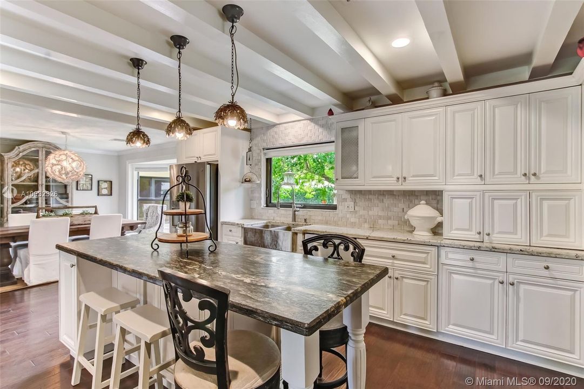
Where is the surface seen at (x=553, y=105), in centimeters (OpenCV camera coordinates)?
(201, -68, 216)

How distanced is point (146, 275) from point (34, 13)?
165 cm

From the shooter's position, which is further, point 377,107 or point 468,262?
point 377,107

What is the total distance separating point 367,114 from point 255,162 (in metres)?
1.96

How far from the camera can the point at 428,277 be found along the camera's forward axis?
99.3 inches

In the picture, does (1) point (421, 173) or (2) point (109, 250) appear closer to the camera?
(2) point (109, 250)

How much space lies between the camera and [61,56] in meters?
2.09

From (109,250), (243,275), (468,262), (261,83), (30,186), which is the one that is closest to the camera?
(243,275)

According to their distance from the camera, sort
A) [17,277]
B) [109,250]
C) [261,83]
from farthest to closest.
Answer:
1. [17,277]
2. [261,83]
3. [109,250]

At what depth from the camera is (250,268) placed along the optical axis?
5.18 ft

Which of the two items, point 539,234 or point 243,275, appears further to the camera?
point 539,234

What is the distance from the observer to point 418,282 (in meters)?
2.57

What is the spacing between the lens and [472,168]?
2473mm

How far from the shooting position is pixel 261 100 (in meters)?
3.05

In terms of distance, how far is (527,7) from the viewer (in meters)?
1.74

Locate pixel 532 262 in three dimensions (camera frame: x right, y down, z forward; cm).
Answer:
(183, 52, 213)

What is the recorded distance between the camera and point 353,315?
1486mm

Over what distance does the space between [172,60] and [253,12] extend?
0.78 metres

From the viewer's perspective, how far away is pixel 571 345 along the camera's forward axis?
202cm

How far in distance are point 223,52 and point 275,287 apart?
1943 millimetres

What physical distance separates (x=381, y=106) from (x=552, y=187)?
175 centimetres

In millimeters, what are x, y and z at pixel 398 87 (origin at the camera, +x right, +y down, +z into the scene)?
(1152, -1149, 3016)

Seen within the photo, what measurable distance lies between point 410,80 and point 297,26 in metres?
1.55
